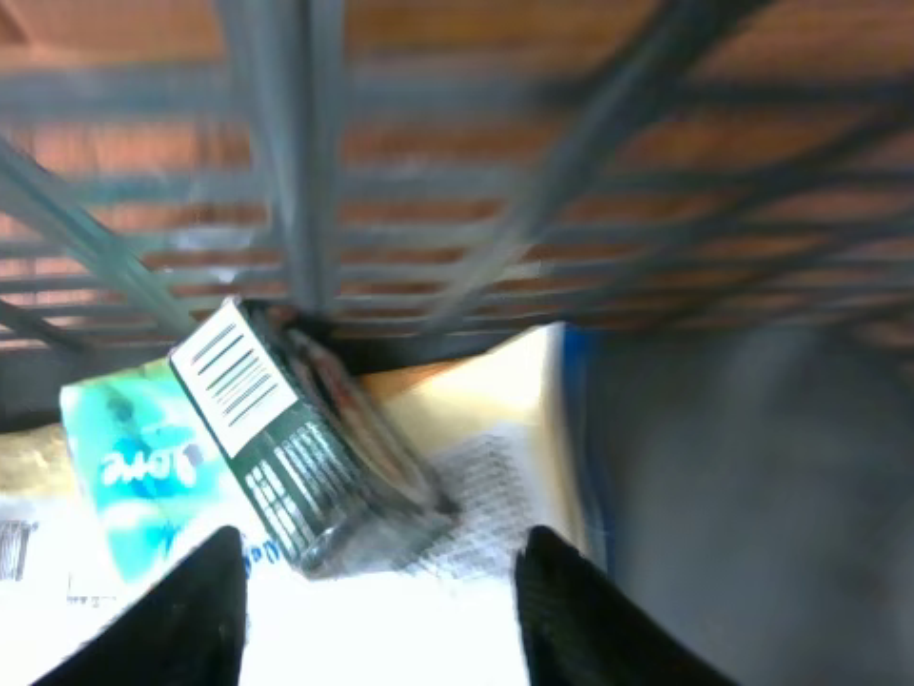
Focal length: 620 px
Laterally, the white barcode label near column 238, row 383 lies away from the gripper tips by 0.028 m left.
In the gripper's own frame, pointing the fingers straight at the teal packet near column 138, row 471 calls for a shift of 0.058 m left and 0.022 m down.
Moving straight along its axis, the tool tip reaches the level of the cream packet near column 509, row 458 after 0.063 m.
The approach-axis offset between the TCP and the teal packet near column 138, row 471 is 0.051 m.
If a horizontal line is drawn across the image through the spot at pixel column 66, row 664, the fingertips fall above it.
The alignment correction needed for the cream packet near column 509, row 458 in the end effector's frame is 0.036 m right and 0.027 m down.
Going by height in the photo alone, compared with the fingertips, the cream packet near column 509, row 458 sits higher.
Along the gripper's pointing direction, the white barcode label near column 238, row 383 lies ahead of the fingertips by 0.043 m.
